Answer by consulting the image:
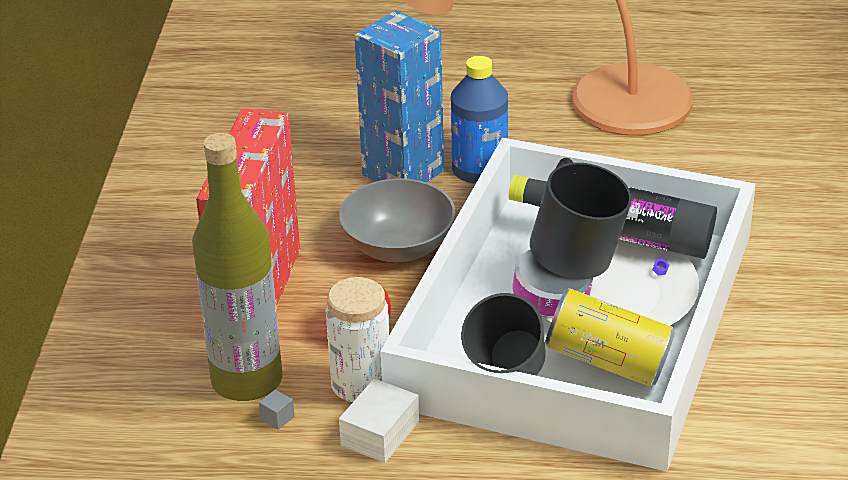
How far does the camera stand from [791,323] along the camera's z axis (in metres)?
1.91

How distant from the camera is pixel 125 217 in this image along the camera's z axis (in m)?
2.09

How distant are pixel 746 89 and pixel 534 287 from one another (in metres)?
0.56

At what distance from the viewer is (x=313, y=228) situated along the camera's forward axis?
206.2cm

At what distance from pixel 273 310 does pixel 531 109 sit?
0.59 m

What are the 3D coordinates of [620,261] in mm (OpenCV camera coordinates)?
(222, 24, 1987)

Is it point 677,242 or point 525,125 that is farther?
point 525,125

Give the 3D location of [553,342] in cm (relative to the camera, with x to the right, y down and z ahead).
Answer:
(13.3, 10.5, 180.7)

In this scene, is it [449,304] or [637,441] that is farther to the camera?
[449,304]

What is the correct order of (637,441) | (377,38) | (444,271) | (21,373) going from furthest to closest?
(21,373)
(377,38)
(444,271)
(637,441)

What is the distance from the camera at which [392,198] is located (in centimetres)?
206.0

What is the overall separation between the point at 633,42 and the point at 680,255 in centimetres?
34.6

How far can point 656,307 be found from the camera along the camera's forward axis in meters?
1.92

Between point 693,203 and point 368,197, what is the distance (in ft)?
1.24

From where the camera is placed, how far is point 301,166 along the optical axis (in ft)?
7.09

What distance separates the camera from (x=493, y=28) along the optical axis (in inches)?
94.91

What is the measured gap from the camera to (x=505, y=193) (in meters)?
2.08
